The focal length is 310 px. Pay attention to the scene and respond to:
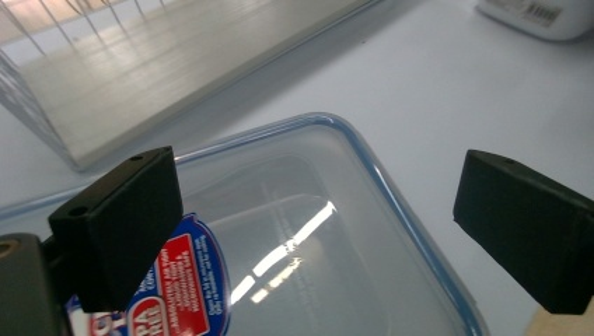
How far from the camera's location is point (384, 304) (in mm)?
165

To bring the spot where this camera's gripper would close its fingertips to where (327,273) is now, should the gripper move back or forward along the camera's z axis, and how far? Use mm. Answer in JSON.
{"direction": "forward", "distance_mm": 63}

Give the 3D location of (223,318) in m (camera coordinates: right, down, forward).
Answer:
(-0.039, 0.080, 0.161)

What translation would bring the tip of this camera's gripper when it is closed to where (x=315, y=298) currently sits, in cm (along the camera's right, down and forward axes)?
(0.0, 7.0, 5.5)

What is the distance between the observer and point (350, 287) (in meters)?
0.170

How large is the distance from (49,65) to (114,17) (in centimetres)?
8.9

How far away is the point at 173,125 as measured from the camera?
9.70 inches

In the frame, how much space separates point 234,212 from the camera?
199mm

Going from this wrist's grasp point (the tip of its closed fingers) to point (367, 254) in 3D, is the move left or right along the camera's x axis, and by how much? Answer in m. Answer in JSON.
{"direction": "right", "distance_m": 0.032}

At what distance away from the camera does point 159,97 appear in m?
0.245

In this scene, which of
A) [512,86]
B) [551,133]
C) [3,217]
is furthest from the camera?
[512,86]

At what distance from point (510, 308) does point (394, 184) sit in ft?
0.306

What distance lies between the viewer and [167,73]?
26.3cm

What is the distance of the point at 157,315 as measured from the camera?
16.1 centimetres

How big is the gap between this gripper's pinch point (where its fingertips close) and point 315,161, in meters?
0.111

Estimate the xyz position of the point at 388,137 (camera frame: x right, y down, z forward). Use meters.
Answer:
(0.070, -0.023, 0.233)

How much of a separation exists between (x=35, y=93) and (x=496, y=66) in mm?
408

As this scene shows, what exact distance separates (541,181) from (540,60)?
0.954ft

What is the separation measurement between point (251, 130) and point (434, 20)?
0.242m

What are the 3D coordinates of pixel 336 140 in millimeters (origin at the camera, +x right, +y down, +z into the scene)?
(30, -21, 233)

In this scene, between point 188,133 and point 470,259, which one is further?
point 188,133

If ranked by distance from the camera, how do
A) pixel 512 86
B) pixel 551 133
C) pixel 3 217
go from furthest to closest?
1. pixel 512 86
2. pixel 551 133
3. pixel 3 217

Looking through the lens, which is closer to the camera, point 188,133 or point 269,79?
point 188,133

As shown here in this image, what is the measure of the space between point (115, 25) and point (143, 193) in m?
0.316

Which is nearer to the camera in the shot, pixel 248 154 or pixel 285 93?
pixel 248 154

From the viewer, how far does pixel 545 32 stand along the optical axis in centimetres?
29.9

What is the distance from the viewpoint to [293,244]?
0.609 ft
